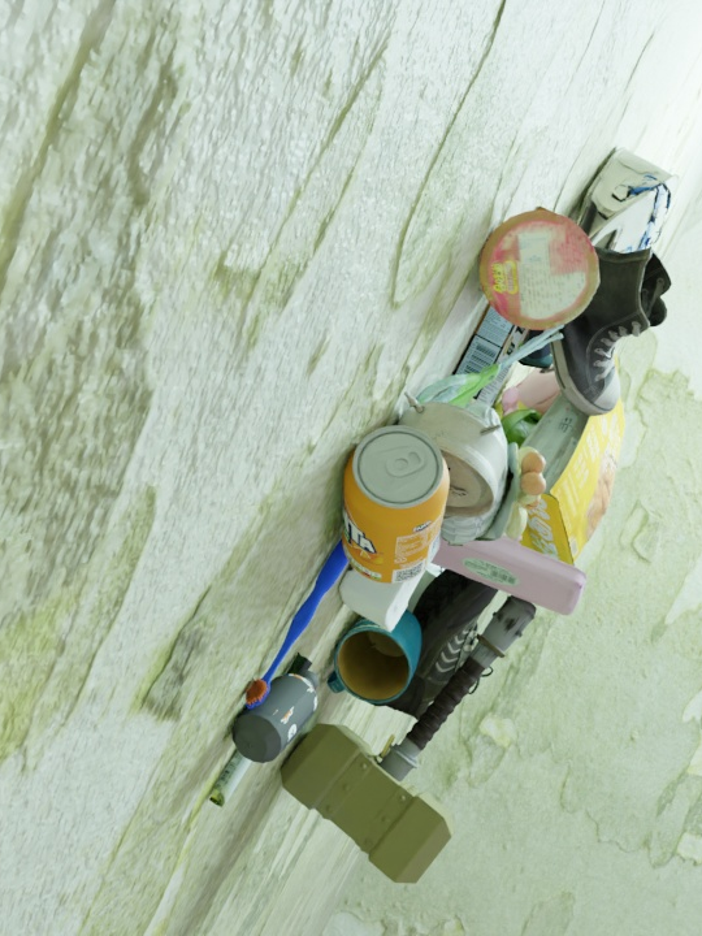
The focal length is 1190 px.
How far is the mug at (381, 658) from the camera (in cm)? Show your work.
Edge pixels: (372, 622), (373, 704)
Actual span ≈ 8.9 cm
Apparent span = √((373 − 372)² + (704 − 622)²) = 82 px
Depth = focal length × actual span ÷ apparent span = 1190 × 8.9 ÷ 82 = 129.2 cm
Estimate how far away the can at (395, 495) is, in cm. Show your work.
Edge pixels: (395, 425), (395, 583)
Actual span ≈ 12.3 cm
Apparent span = 583 − 425 = 158 px
Depth = focal length × actual span ÷ apparent span = 1190 × 12.3 ÷ 158 = 92.6 cm
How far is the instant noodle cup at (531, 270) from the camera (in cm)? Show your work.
Edge pixels: (538, 208), (538, 331)
Actual span ≈ 10.5 cm
Apparent span = 331 − 208 = 123 px
Depth = focal length × actual span ÷ apparent span = 1190 × 10.5 ÷ 123 = 101.6 cm
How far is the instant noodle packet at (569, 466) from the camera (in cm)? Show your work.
Edge pixels: (565, 388), (527, 546)
Actual span ≈ 19.3 cm
Apparent span = √((565 − 527)² + (546 − 388)²) = 163 px
Depth = focal length × actual span ÷ apparent span = 1190 × 19.3 ÷ 163 = 140.9 cm
